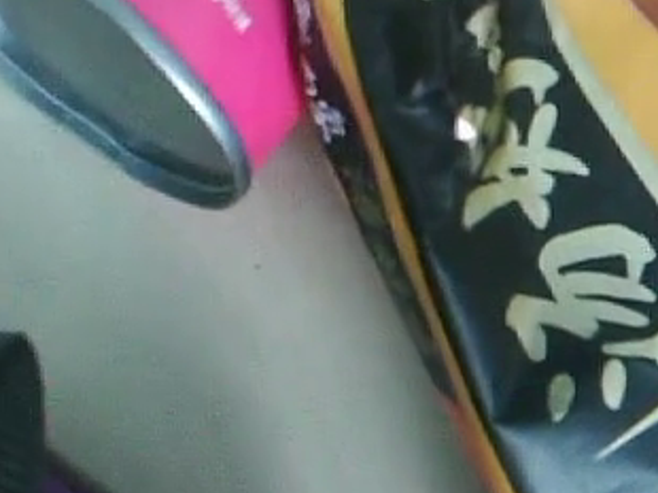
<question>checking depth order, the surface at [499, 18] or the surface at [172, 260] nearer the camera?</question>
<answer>surface at [499, 18]</answer>
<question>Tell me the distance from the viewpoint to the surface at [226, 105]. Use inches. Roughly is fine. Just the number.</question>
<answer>5</answer>
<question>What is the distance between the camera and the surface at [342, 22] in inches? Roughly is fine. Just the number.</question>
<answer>5</answer>
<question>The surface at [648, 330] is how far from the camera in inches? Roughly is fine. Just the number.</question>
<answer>6</answer>
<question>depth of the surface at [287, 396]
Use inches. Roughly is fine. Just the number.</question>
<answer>8</answer>
